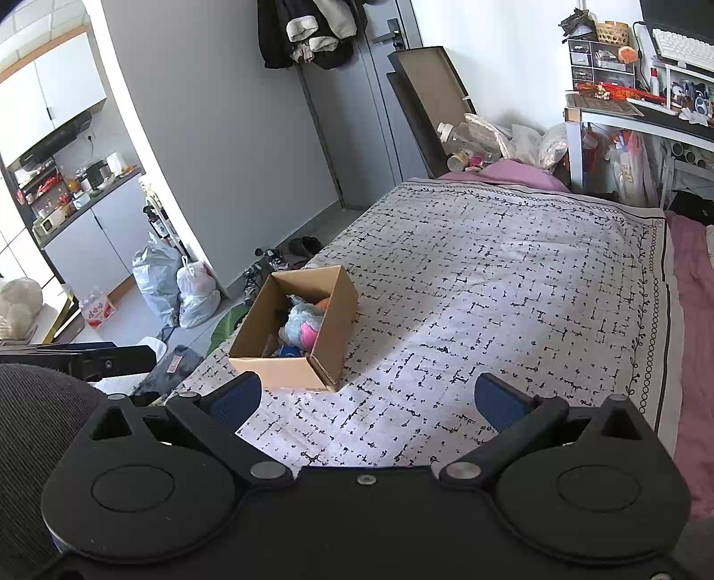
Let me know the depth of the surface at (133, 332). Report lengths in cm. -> Roughly 168.7 centimetres.
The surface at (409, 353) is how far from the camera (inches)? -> Maybe 20.1 inches.
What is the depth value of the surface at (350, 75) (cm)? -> 141.1 centimetres from the camera.
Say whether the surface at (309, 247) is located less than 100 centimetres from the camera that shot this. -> No
